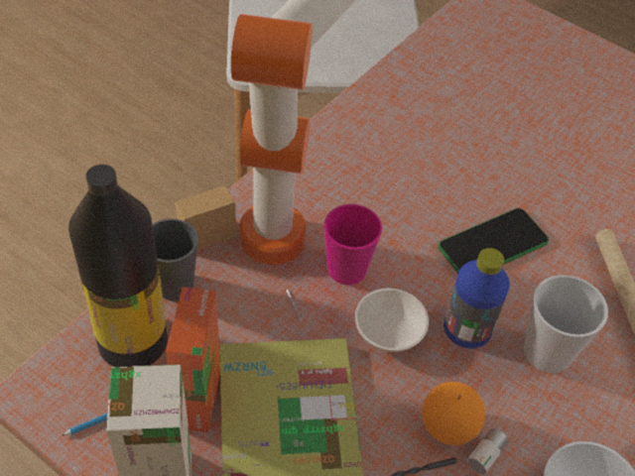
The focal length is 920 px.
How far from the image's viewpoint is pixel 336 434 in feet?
3.540

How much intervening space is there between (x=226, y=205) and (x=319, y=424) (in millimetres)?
318

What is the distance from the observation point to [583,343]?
1.097 metres

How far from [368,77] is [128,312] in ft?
2.121

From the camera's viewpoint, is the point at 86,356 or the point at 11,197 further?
the point at 11,197

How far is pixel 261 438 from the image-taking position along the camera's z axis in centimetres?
107.1

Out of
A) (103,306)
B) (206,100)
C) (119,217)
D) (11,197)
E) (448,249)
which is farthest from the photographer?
(206,100)

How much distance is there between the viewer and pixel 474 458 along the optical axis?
1060 millimetres

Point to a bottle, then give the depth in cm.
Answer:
[119,272], 97.6 cm

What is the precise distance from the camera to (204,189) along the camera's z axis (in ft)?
7.777

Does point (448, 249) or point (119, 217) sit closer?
point (119, 217)

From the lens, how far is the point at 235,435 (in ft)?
3.514

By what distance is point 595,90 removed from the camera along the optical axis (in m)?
1.506

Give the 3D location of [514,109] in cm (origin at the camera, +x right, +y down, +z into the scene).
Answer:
(31.6, -20.6, 146.7)

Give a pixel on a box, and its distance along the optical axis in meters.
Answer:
(209, 215), 1.211 meters

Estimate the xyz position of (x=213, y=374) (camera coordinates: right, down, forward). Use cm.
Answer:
(-12.2, 16.0, 107.5)

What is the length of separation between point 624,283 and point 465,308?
257 mm

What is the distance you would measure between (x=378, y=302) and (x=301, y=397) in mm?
175

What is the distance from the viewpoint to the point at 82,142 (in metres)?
2.451

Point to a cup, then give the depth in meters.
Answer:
(175, 247), 1.194 meters
